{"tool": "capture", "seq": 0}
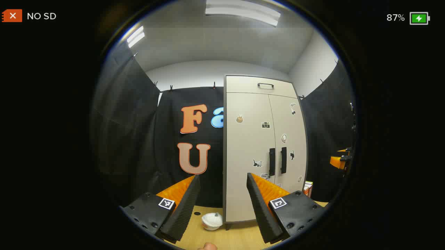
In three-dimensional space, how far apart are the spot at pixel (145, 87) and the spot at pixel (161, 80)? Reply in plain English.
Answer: They're about 1399 mm apart.
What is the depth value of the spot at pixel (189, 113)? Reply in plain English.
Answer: About 1138 mm from the camera.
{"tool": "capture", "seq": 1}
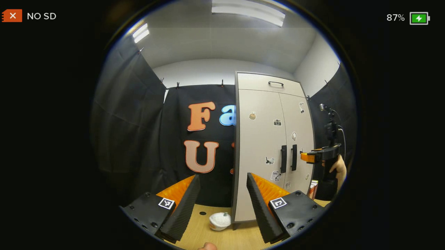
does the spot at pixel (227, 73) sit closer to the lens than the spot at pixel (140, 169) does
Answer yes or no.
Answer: No
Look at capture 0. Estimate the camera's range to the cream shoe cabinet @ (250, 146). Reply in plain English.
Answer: It's about 514 mm away.
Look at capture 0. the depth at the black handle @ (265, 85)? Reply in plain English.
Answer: Roughly 618 mm.
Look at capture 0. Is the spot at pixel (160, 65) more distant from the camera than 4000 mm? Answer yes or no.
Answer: No
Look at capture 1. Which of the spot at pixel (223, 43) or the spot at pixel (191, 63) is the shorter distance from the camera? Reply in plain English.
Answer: The spot at pixel (223, 43) is closest.
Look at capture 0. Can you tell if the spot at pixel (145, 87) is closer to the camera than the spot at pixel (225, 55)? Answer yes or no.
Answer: Yes
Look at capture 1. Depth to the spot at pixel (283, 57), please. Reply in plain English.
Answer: About 1988 mm from the camera.
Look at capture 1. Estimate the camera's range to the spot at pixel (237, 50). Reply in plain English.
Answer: I'd say 2019 mm.
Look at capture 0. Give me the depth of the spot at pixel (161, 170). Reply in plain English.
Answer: Roughly 1040 mm.
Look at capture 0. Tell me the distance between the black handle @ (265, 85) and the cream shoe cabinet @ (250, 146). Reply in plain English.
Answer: Roughly 437 mm.
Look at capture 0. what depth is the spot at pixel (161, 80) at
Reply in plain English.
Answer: About 2177 mm from the camera.
